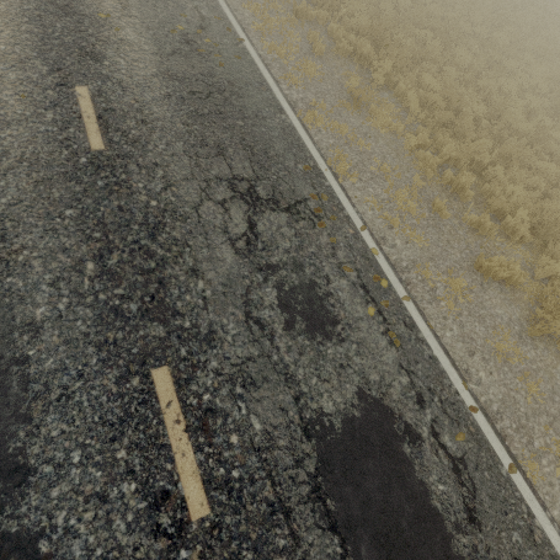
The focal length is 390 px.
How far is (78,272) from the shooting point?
190 inches

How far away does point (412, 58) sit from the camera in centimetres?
1105

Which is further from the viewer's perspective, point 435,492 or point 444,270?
point 444,270

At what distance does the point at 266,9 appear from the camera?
33.2ft

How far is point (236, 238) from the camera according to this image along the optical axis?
5.67 m

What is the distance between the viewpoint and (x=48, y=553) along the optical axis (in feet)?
11.6

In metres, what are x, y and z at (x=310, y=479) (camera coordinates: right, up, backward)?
(0.34, -2.07, -4.27)

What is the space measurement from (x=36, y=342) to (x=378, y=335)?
4063 mm

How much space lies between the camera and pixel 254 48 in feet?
28.7

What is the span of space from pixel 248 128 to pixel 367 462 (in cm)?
566

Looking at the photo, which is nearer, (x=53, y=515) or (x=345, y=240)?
(x=53, y=515)

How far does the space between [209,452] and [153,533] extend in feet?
2.57

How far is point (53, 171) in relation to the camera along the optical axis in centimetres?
549

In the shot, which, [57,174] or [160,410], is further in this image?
[57,174]

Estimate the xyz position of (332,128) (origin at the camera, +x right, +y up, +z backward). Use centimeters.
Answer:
(111, 317, -795)

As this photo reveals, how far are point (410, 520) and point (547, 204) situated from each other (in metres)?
7.04

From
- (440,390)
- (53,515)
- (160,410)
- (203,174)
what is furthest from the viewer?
(203,174)

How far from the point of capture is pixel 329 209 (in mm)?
6543

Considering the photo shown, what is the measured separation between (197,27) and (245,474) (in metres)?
8.78

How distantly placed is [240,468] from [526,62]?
16.1 metres

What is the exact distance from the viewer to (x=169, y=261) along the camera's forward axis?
204 inches

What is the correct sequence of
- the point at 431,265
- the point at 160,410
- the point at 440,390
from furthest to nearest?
the point at 431,265 > the point at 440,390 > the point at 160,410

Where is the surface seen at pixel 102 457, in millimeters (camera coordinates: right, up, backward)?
(-1653, -1651, -3954)
